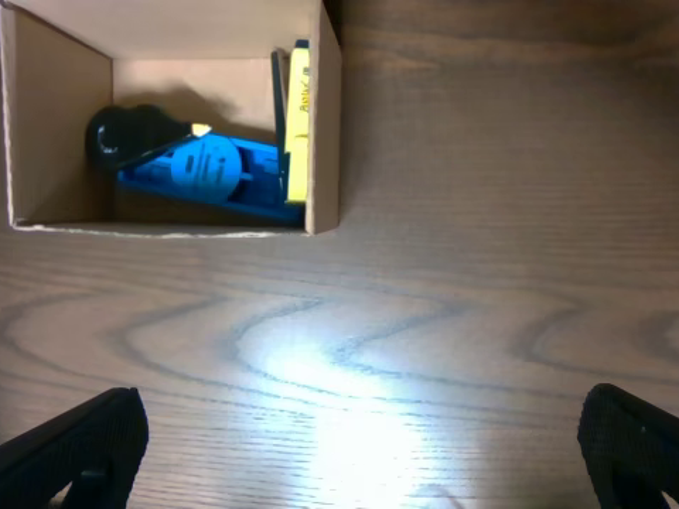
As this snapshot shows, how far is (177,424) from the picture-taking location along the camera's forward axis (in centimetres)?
39.7

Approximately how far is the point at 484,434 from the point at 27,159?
37.9 centimetres

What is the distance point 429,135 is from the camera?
34.4cm

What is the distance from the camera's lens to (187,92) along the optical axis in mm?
367

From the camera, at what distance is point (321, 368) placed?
0.37 metres

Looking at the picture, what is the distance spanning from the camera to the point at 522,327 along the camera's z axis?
348 millimetres

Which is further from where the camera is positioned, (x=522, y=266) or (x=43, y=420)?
(x=43, y=420)

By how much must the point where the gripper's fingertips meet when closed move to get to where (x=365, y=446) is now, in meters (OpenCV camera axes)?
(0.018, 0.122, 0.280)

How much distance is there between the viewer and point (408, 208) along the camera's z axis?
0.35 meters

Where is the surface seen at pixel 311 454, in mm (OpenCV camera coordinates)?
(-22, 166, 382)

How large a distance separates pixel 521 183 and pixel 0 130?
427mm

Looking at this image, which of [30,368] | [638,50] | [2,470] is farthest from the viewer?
[30,368]

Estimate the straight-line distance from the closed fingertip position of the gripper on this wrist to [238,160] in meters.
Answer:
0.28

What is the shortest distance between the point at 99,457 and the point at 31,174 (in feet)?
0.92

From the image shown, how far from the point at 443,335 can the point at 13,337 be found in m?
0.37

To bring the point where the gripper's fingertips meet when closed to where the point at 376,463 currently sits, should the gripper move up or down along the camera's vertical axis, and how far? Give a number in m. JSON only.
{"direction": "down", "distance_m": 0.137}

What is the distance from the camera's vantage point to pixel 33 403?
414 millimetres

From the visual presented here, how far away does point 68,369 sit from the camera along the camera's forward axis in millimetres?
406

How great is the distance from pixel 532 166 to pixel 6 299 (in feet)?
1.48

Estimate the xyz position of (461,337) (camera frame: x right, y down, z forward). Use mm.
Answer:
(96, 65, 355)

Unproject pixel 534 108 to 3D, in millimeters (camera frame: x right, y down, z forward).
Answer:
(144, -108, 332)

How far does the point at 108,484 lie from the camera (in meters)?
0.09

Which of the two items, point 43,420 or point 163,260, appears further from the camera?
point 43,420

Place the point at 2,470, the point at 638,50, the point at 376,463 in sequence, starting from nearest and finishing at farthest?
1. the point at 2,470
2. the point at 638,50
3. the point at 376,463

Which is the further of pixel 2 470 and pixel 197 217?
pixel 197 217

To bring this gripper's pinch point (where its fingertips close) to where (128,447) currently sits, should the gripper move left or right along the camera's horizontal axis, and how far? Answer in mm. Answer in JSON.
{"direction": "left", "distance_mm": 46}

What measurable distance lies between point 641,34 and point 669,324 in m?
0.21
